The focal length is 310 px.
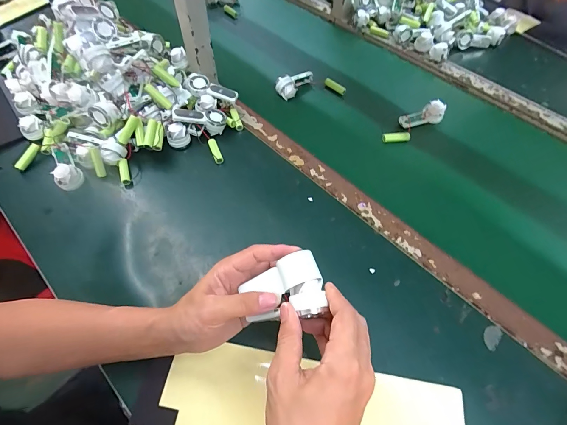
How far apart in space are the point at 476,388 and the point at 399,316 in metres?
0.116

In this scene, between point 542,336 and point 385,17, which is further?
point 385,17

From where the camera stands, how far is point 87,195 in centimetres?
53.1

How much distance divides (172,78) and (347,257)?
1.481 ft

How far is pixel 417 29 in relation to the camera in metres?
0.751

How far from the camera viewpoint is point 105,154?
53.1 cm

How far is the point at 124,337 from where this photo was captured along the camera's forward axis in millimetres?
336

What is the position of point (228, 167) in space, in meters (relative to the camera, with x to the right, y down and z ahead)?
(-0.099, -0.080, 0.558)

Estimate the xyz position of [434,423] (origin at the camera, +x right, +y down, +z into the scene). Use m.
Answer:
(0.170, 0.238, 0.351)

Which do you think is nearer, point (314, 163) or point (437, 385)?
point (437, 385)

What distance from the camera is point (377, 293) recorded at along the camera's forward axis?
43.8 centimetres

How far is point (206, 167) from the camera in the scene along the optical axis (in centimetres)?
55.8

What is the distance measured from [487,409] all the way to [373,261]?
0.214 metres

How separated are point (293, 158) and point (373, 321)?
30.6 cm

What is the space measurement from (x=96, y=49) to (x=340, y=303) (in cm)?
54.5

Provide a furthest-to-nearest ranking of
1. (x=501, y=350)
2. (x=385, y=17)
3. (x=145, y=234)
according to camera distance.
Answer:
(x=385, y=17) > (x=145, y=234) > (x=501, y=350)

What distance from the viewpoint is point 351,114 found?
677mm

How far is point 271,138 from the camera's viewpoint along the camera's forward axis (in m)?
0.600

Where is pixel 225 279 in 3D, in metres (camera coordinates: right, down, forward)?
(-0.062, 0.071, 0.331)

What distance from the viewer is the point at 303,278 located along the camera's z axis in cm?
29.6

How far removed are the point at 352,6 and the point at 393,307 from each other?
761 mm

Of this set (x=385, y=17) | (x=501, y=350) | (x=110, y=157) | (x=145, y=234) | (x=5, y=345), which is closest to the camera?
(x=5, y=345)

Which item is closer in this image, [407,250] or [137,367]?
[137,367]
